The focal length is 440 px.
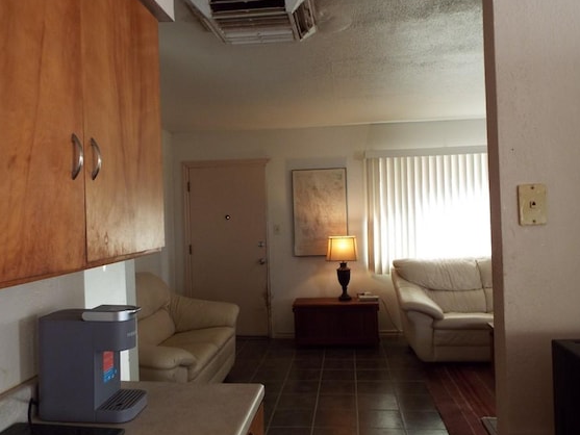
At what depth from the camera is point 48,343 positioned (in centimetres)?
122

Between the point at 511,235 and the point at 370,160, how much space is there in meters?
3.70

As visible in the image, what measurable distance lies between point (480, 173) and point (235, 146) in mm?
2727

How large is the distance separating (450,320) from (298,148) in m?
2.43

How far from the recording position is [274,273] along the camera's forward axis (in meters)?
4.97

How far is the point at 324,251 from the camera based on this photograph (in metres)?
4.89

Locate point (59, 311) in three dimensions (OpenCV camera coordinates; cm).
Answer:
(-69, 28, 130)

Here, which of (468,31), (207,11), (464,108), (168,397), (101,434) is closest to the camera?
(101,434)

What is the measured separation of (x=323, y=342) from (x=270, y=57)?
2.87m

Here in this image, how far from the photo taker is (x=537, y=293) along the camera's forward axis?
49.0 inches

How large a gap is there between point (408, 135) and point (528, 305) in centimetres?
384

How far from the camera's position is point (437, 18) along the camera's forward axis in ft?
7.60

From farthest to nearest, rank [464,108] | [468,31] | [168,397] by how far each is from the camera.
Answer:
[464,108] > [468,31] > [168,397]

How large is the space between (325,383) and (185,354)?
126cm

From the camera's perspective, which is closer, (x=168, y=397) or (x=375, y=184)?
(x=168, y=397)

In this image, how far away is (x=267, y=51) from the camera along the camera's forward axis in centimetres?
269

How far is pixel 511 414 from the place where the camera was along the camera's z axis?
1262mm

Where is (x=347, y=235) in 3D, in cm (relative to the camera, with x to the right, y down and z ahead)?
(65, 21, 491)

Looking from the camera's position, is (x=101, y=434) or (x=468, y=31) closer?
(x=101, y=434)

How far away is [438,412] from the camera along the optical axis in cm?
296

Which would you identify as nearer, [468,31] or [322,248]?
[468,31]

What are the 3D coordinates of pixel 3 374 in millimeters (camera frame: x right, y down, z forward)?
(-770, 422, 1173)

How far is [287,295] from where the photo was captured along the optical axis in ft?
16.3
